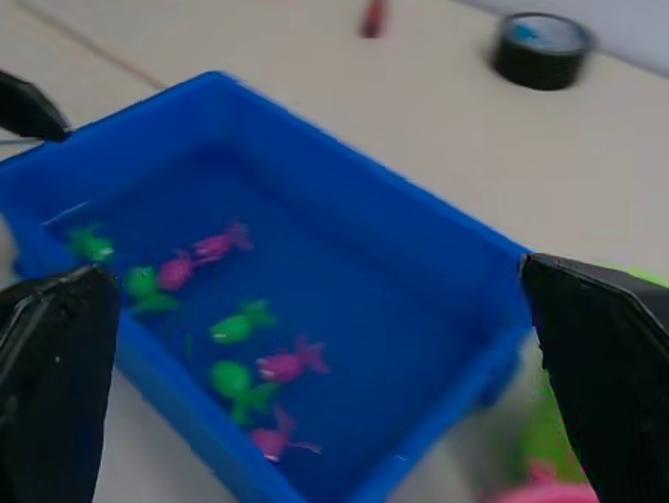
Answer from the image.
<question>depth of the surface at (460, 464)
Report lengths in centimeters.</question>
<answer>30.3 cm</answer>
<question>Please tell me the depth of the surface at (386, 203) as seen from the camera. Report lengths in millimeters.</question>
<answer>366 mm</answer>
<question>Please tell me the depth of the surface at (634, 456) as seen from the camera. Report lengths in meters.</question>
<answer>0.073 m</answer>
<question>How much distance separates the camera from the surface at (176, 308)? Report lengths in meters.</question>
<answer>0.343 m</answer>
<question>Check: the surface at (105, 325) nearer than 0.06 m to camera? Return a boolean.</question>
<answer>false</answer>
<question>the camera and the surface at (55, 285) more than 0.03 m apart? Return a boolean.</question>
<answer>true</answer>
